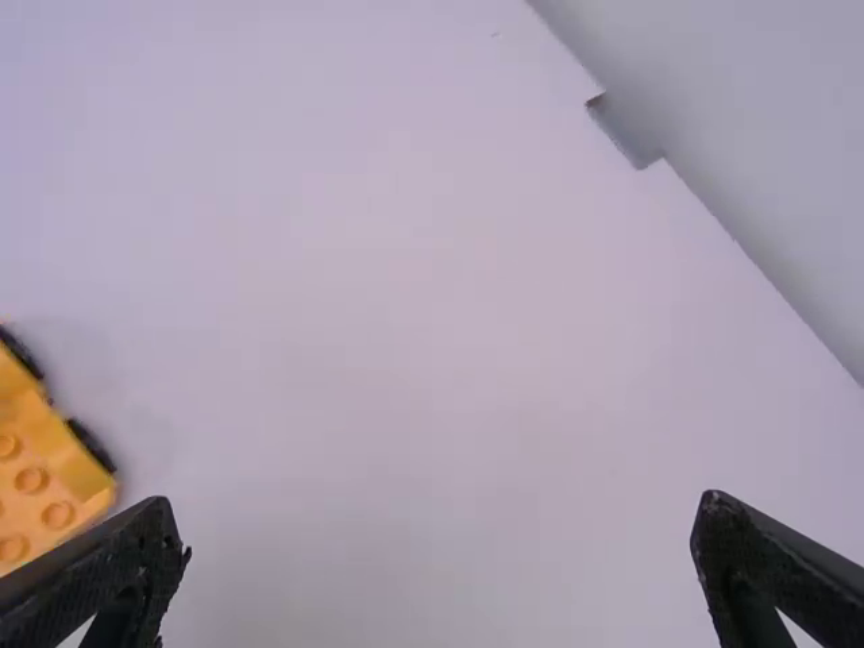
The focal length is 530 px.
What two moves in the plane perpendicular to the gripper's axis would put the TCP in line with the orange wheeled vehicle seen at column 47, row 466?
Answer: 14 cm to the left / 5 cm down
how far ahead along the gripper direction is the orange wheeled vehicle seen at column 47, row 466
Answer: 7 cm
